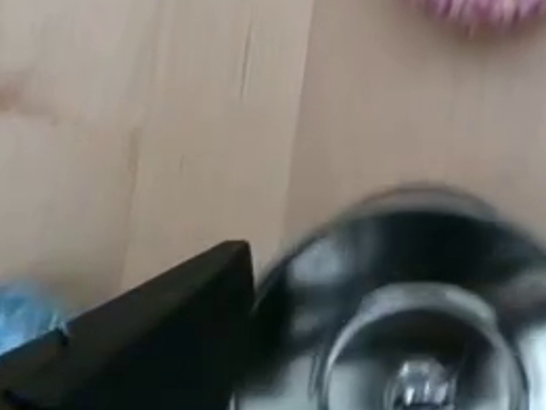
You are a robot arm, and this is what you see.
<question>What's the distance to the spot at pixel column 78, row 375 from the camera position?</question>
<answer>71 mm</answer>
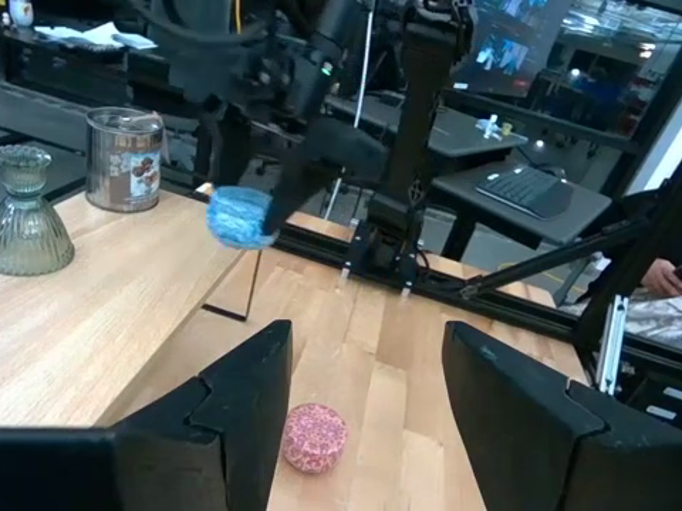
<question>What's the distance to the spot at pixel column 22, row 454 from the camera position?</question>
<answer>34 mm</answer>
